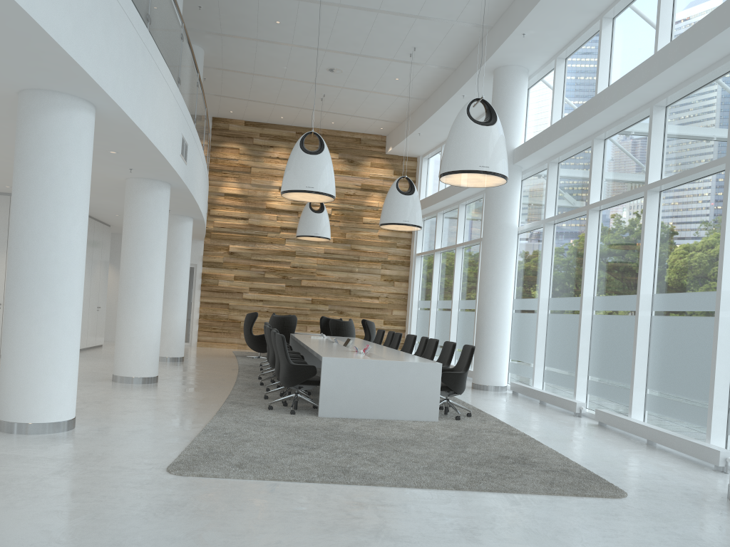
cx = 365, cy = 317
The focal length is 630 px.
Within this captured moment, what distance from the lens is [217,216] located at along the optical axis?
18.4m

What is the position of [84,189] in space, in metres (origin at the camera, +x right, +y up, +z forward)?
(-2.64, 1.20, 5.95)

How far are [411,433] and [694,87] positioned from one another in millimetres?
5238

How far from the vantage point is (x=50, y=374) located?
5756 mm

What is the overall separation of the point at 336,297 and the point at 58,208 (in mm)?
13369

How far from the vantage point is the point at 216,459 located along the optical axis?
5181 mm

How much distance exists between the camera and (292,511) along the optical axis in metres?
4.03

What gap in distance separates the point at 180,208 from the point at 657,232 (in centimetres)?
853

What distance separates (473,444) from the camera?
6584mm

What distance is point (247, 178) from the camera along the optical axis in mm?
18530

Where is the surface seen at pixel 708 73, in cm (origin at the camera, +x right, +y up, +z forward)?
(380, 271, 701)

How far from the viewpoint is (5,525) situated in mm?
3453

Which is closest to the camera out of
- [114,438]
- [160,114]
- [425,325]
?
[114,438]

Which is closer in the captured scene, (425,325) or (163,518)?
(163,518)

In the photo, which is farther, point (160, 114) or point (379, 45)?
point (379, 45)

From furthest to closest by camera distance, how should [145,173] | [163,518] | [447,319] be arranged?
[447,319]
[145,173]
[163,518]

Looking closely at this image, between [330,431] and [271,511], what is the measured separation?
275 centimetres

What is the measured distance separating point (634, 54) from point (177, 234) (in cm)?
909

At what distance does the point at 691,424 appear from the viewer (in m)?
7.14

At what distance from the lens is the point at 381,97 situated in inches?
619

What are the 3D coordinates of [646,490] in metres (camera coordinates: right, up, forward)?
(2.32, -1.43, 5.20)

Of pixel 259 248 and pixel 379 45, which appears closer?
pixel 379 45

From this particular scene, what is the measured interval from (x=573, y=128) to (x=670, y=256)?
111 inches
